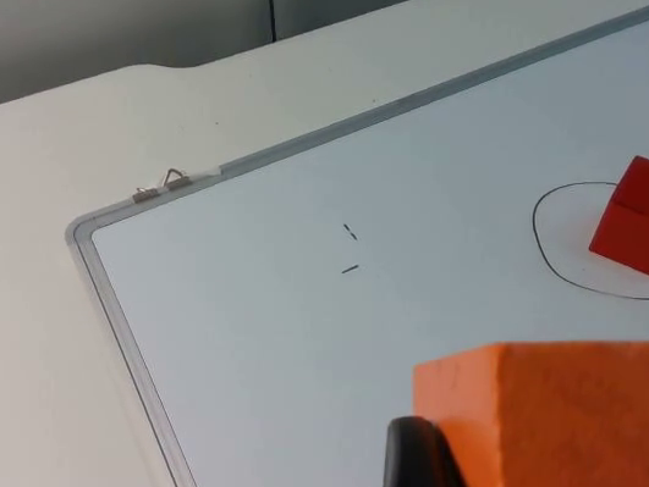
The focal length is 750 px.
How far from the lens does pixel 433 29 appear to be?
715 mm

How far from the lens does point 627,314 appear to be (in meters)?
0.487

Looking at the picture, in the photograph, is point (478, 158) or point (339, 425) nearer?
point (339, 425)

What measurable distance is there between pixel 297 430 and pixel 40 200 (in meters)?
0.285

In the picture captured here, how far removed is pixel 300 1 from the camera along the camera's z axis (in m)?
0.773

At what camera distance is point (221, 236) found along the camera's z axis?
54.3 centimetres

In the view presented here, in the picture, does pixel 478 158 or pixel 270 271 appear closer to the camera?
pixel 270 271

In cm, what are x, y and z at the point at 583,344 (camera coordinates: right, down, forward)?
(3.1, 1.2, 9.0)

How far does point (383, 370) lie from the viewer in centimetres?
46.5

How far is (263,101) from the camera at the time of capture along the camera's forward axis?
0.653 metres

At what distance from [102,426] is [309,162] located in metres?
0.254

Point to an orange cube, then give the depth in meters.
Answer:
[581,432], 0.090 meters

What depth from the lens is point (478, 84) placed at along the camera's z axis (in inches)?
25.57

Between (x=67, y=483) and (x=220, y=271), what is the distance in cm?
16.8

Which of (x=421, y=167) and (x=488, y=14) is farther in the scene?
(x=488, y=14)

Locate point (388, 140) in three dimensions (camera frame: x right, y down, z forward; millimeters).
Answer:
(51, -82, 603)

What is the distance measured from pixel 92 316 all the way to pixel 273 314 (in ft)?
0.403

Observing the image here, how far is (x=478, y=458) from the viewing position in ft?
0.313
